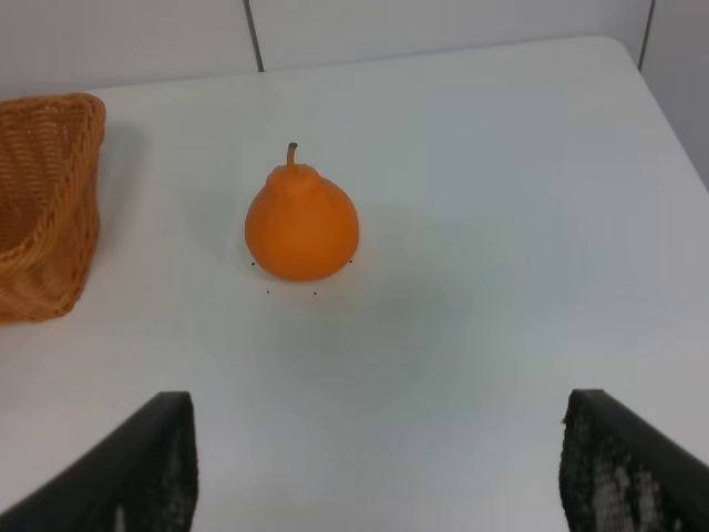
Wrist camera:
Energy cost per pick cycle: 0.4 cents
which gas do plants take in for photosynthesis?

Carbon dioxide

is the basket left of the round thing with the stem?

Yes, it's to the left.

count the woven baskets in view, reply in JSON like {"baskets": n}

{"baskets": 1}

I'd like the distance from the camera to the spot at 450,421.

Around 16.1 inches.

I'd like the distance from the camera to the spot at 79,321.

Around 19.5 inches.

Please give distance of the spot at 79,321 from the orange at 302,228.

Around 7.2 inches.

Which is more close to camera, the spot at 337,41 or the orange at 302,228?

The orange at 302,228.

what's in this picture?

An orange, rounded fruit-like object with a short stem sits on a white table, with part of a brown woven basket at the left and dark gripper fingers at the bottom corners.

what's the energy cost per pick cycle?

0.4 cents

